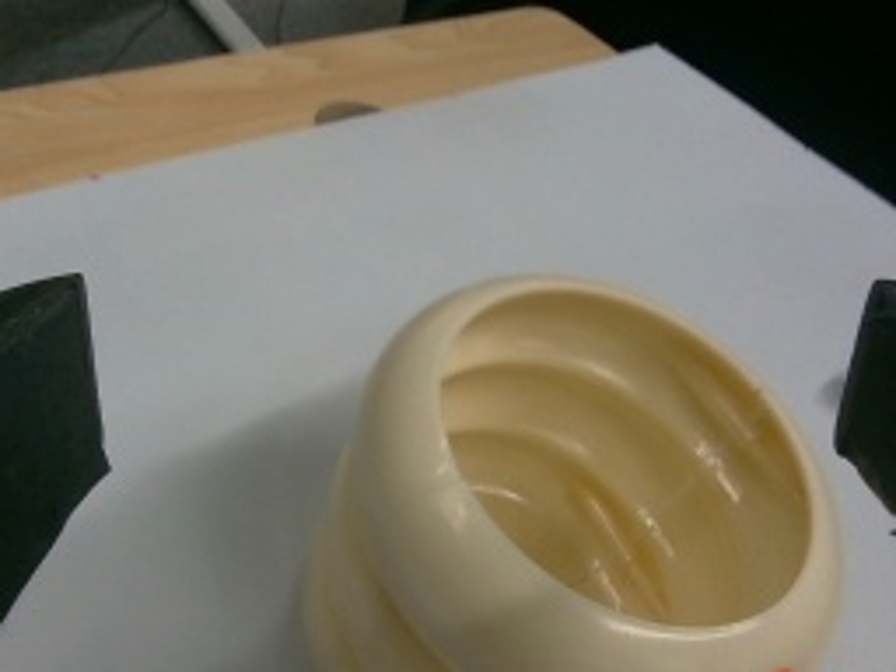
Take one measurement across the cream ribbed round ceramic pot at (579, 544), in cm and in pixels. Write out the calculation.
Real size ≈ 10.3 cm
Opposite edges: (334, 486), (824, 486)
Size in the image = 824 - 334 = 490 px
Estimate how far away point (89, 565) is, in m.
0.20
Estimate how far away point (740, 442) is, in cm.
17.8
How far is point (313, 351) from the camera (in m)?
0.27
